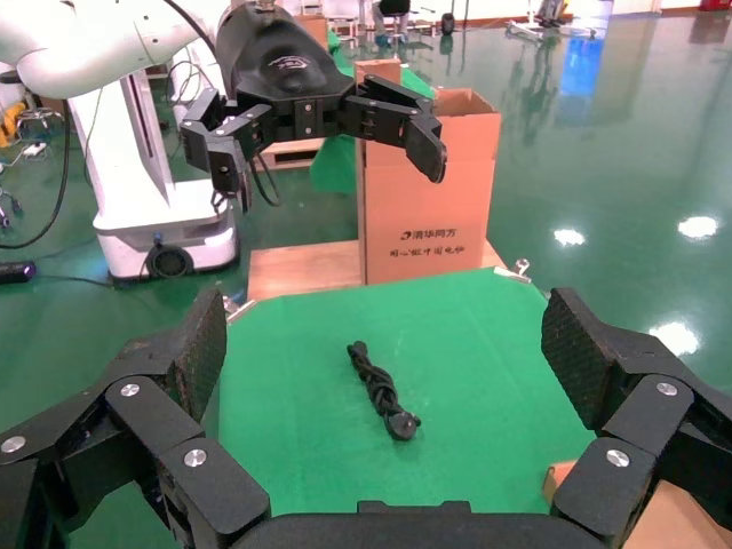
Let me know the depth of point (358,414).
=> Roughly 70.5 centimeters.
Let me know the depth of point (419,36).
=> Roughly 628.9 centimeters.
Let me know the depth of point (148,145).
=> Roughly 198.6 centimeters.
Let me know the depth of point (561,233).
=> Roughly 251.6 centimeters.
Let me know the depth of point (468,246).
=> Roughly 166.8 centimeters.
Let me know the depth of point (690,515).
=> Roughly 57.7 centimeters.
